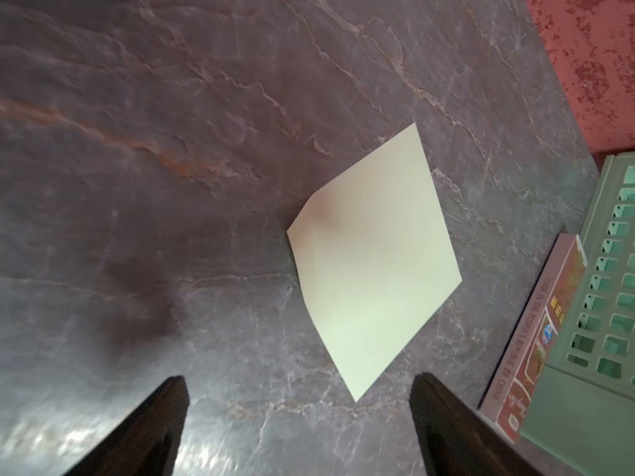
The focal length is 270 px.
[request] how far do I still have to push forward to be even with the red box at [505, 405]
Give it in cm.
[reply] 7.8 cm
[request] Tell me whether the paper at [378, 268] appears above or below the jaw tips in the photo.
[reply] Above
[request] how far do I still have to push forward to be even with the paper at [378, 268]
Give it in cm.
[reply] 7.6 cm
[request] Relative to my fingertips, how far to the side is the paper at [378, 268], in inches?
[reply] 1.9 in right
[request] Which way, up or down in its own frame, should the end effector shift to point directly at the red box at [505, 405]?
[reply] Down
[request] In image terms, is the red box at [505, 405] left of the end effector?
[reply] No
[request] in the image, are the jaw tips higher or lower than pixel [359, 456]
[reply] Higher
